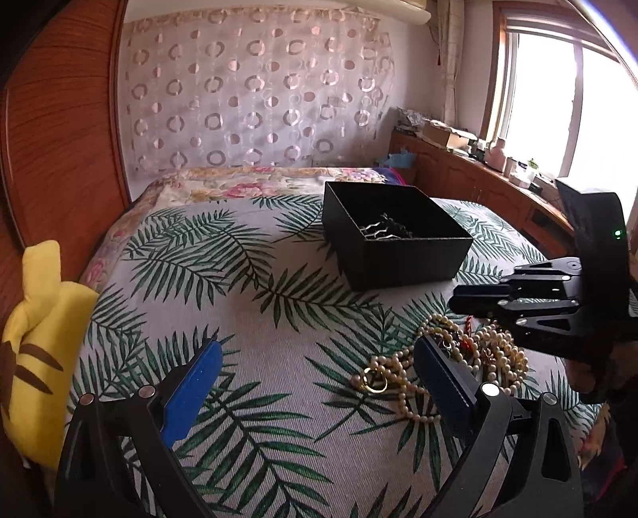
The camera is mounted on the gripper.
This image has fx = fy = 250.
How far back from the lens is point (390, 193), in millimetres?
~300mm
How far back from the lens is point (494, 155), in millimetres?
~1256mm
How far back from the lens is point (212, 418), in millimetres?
~124mm
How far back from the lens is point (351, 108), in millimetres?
~1776mm
